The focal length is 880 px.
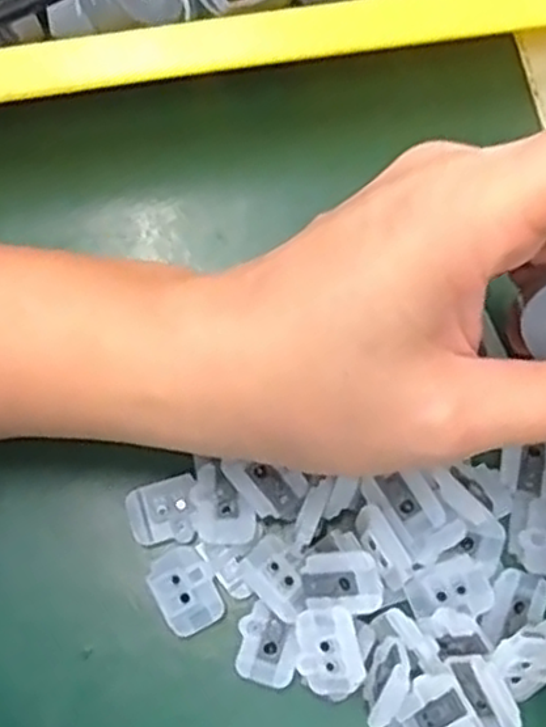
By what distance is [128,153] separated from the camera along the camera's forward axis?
28.5cm

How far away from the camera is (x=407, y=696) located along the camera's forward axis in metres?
0.21

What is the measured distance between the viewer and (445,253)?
0.564 ft

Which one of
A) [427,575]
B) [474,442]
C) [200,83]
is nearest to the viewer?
[474,442]

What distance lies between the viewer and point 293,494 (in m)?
0.23

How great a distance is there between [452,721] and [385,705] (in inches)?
0.68

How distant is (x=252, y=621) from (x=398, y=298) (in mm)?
101

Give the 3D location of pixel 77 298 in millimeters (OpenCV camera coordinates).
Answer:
(-44, -14, 206)

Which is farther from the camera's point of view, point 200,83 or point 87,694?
point 200,83

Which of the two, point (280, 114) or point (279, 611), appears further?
point (280, 114)

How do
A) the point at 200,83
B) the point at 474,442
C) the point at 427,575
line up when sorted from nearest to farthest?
the point at 474,442 < the point at 427,575 < the point at 200,83

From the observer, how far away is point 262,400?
0.19 m

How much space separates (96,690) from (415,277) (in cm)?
14.4

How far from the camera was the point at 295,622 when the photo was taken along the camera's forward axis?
22.3 centimetres

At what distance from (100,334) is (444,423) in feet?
0.26

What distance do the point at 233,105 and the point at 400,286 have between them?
0.416 ft

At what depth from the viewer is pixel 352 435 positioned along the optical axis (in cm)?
18.6

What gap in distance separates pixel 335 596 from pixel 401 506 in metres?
0.03

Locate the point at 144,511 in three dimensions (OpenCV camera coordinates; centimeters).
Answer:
(-3.4, 4.1, 23.7)

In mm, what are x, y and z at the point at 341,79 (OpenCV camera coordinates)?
(21, -86, 277)

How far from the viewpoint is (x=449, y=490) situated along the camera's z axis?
0.23 m

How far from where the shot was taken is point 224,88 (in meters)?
0.27

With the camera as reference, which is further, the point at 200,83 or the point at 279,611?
the point at 200,83
